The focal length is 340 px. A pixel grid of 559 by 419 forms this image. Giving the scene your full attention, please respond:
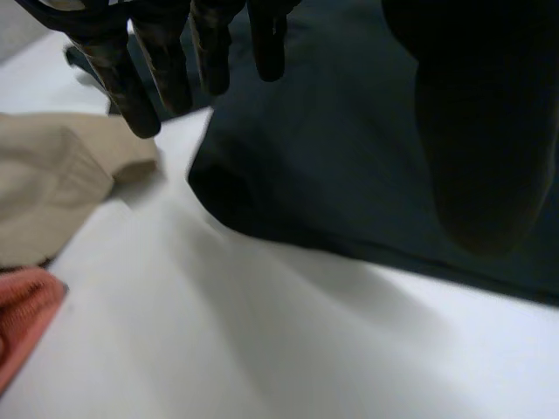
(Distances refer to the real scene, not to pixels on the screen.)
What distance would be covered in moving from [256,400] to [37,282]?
0.16m

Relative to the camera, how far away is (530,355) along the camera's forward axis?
0.15m

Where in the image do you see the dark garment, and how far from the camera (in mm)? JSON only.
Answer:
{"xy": [332, 147], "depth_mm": 234}

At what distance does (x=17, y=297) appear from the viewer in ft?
0.69

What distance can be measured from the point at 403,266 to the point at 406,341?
0.127ft

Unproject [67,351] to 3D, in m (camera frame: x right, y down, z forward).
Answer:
(-0.131, 0.086, 0.209)

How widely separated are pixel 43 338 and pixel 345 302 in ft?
0.63

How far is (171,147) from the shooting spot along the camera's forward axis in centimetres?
29.0

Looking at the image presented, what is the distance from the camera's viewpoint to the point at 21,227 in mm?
256

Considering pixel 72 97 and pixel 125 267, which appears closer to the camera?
pixel 125 267

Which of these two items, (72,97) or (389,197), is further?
(72,97)

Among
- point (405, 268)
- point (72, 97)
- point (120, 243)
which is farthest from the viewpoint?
point (72, 97)

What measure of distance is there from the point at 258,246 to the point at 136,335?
8.9 centimetres

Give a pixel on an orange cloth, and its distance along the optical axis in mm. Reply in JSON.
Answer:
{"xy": [22, 319], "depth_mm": 214}

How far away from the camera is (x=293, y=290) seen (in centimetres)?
19.2

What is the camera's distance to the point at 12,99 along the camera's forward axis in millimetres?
481

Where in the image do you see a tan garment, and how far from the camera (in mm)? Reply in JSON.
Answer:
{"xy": [51, 182], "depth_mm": 262}

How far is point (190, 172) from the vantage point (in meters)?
0.26

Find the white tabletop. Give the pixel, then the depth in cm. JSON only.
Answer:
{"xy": [263, 340], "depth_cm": 18.3}

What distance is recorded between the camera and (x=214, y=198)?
240 millimetres

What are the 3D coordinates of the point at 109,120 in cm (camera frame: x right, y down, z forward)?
(-13.2, -7.1, 26.4)
